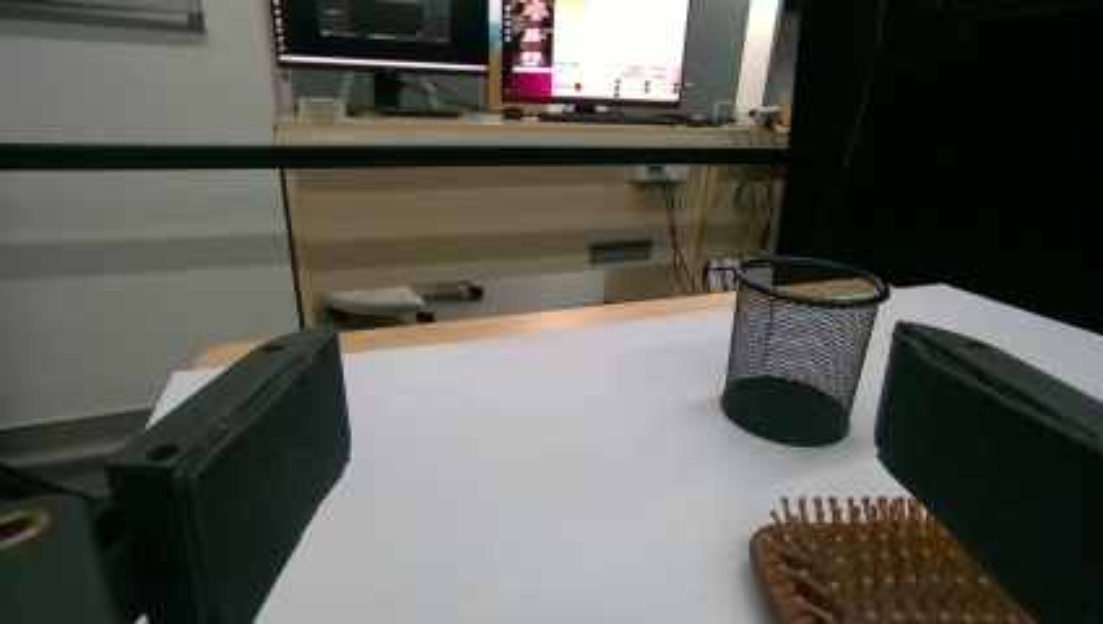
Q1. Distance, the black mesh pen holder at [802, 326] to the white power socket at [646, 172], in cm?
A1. Roughly 140 cm.

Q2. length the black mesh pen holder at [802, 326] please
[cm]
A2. Roughly 12 cm.

